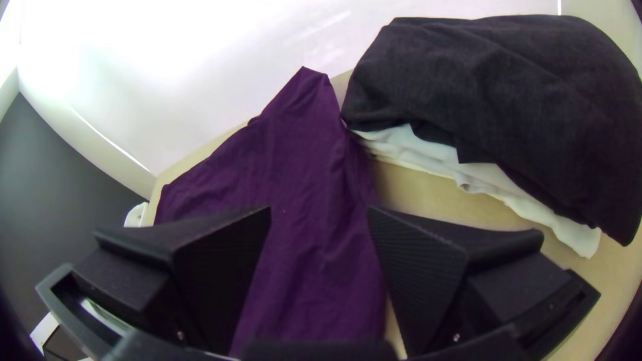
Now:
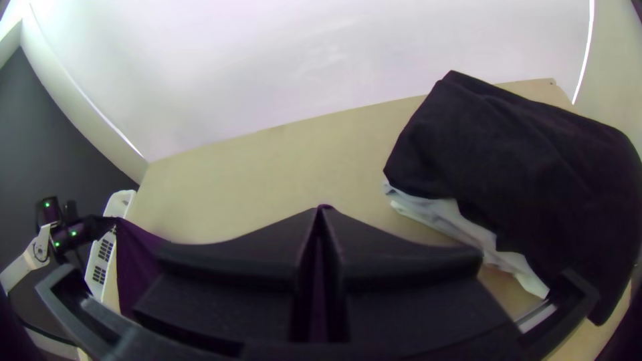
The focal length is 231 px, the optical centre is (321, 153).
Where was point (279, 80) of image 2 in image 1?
[260, 72]
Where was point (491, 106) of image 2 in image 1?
[424, 29]
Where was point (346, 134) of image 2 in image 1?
hidden
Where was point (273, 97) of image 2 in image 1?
[259, 90]
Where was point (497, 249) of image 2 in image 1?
[460, 162]
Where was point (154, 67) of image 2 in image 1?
[149, 83]
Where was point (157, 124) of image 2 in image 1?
[161, 138]
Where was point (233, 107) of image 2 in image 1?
[225, 106]
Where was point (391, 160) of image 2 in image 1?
[345, 104]
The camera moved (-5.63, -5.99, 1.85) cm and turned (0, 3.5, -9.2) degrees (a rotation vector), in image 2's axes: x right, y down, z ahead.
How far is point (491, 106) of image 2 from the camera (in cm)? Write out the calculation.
Same point in image 1: (424, 29)
Lens distortion: too large to triangulate
Estimated depth ≈ 17.6 cm
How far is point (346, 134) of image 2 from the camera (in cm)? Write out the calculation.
Same point in image 1: hidden, so can't triangulate
Estimated depth ≈ 39.5 cm
